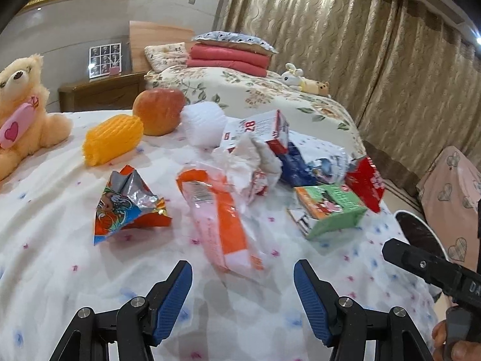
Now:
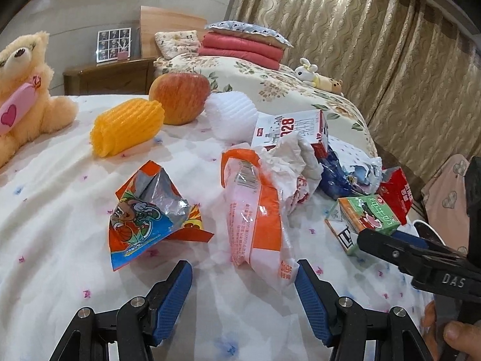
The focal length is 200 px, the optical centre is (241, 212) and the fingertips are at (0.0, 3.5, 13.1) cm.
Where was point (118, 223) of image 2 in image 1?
[101, 213]
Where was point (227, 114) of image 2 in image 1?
[197, 123]
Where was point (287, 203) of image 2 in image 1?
[244, 194]
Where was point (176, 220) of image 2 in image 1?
[146, 210]
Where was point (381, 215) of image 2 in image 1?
[345, 201]
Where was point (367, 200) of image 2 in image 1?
[328, 189]
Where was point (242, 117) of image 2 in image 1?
[211, 125]
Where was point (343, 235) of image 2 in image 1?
[302, 221]
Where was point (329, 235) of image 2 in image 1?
[289, 222]
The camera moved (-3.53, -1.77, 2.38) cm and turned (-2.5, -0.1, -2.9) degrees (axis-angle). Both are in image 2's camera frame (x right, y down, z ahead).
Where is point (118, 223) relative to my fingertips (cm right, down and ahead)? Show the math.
Match in image 1: (101, 213)
Lens distortion: too large to triangulate
Depth ≈ 11.3 cm
Right of the camera ≈ -8.0 cm
Down from the camera ≈ 0.7 cm
From the fingertips = (right, down, depth) − fingertips = (-8.0, 0.7, 11.3) − (0.0, 3.5, 13.1) = (-8.0, -2.8, -1.8) cm
Between the fingers? no
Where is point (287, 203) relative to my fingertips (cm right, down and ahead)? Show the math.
Match in image 1: (244, 194)
Lens distortion: small
Without the rotation = (244, 194) rotated by (2.5, 0.1, 2.9) degrees = (245, 185)
Disparity in x = 245 − 287 = -42 px
Pixels from centre = 245 − 241 = 4 px
Depth = (focal length × move right − pixels from centre × move ahead) ÷ disparity = (200 × (-3.53) − 4 × 2.38) ÷ (-42) = (-706 − 9.52) ÷ (-42) = -715.52 ÷ (-42) = 17.0 cm
Right of the camera = (x − centre x) × depth ÷ focal length = (287 − 241) × 17.0 ÷ 200 = 3.9 cm
Down from the camera = (y − centre y) × depth ÷ focal length = (203 − 212) × 17.0 ÷ 200 = -0.8 cm
From the fingertips = (right, down, depth) − fingertips = (3.9, -0.8, 17.0) − (0.0, 3.5, 13.1) = (3.9, -4.3, 3.9) cm
Between the fingers? no
